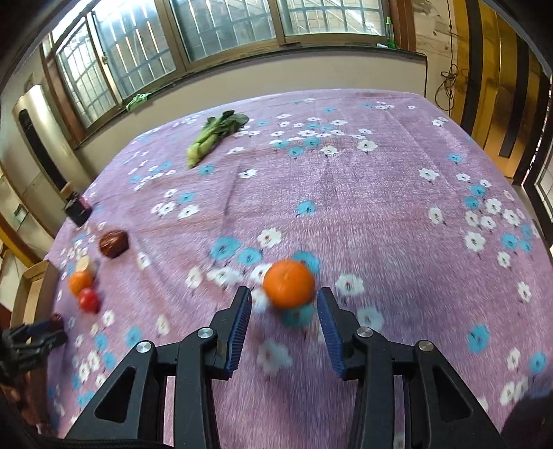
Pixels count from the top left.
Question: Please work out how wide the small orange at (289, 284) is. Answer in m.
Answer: ~0.034 metres

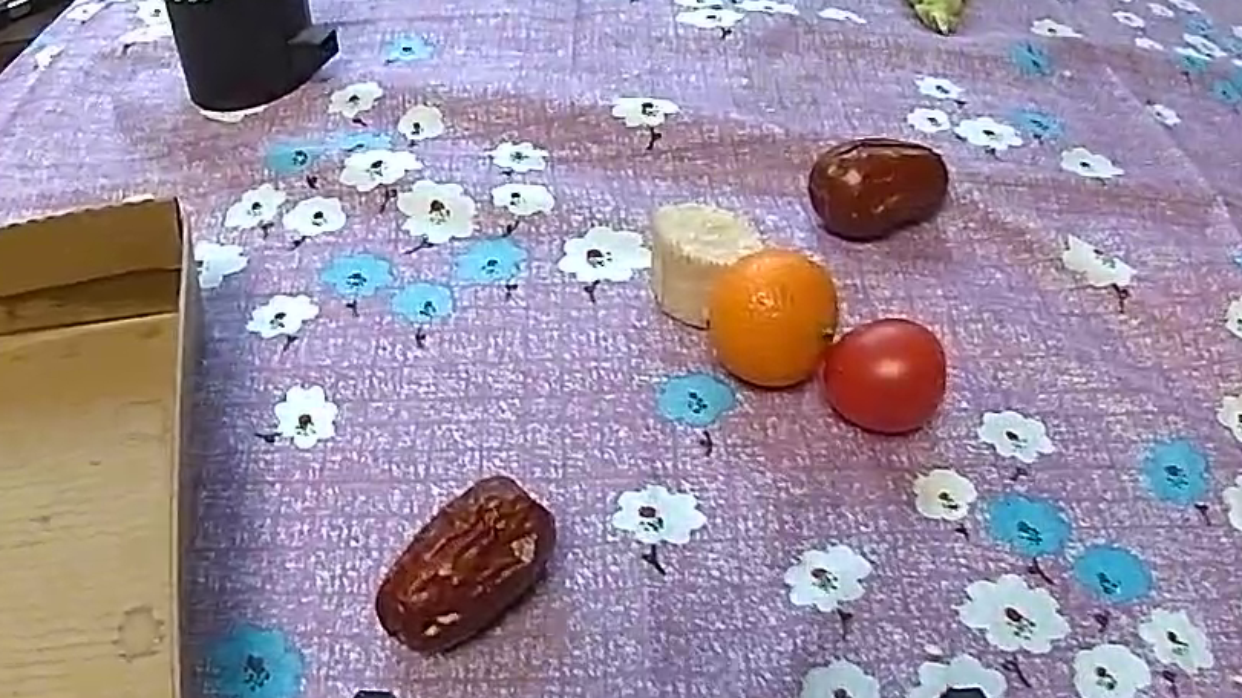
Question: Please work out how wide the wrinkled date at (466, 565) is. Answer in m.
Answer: ~0.026 metres

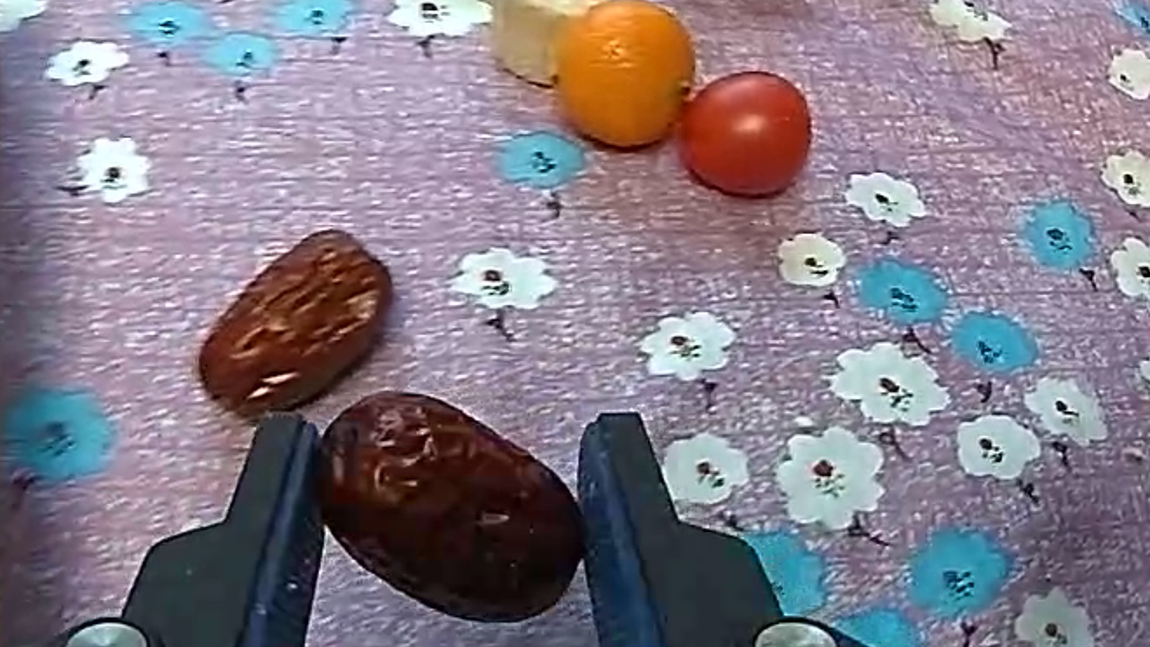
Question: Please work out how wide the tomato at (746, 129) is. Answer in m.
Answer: ~0.033 metres

